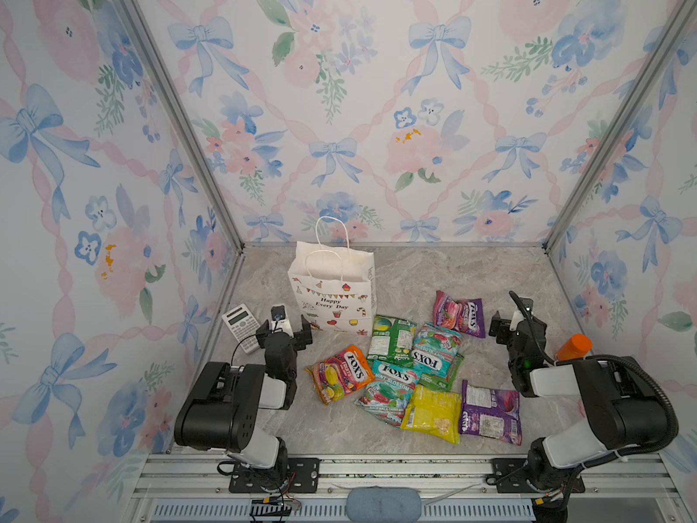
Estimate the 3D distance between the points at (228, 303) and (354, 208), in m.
0.536
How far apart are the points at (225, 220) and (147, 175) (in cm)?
36.7
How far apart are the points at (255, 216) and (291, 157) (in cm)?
28.4
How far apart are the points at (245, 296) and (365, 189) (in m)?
0.538
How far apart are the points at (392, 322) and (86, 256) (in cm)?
71.8
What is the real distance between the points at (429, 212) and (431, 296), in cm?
30.5
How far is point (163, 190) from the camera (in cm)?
83.7
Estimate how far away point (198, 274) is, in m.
1.012
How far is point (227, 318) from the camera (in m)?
1.013
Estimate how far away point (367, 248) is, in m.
1.226
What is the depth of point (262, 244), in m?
1.266
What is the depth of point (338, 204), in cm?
113.8
